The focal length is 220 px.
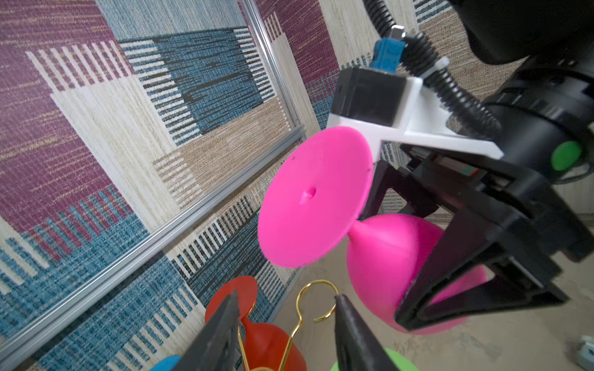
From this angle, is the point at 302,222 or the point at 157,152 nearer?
the point at 302,222

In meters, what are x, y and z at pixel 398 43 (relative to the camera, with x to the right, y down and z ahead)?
(0.049, -0.065, 0.107)

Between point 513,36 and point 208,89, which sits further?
point 208,89

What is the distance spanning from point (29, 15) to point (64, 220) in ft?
1.008

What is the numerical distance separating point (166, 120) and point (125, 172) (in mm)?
135

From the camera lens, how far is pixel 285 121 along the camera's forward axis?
30.68 inches

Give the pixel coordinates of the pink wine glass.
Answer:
[313,195]

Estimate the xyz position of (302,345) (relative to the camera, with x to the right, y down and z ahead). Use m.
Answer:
(0.011, 0.358, 0.524)

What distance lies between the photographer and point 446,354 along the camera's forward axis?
41.2 centimetres

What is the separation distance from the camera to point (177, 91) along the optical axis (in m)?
0.485

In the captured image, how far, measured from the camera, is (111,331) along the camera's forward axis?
381mm

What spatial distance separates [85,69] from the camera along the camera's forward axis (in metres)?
0.359

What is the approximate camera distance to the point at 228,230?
58.3 cm

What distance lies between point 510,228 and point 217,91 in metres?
0.615

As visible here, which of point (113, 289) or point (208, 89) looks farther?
point (208, 89)

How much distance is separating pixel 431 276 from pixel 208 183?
20.43 inches

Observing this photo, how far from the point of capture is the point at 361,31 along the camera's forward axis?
0.559 m

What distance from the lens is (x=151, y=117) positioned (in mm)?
441
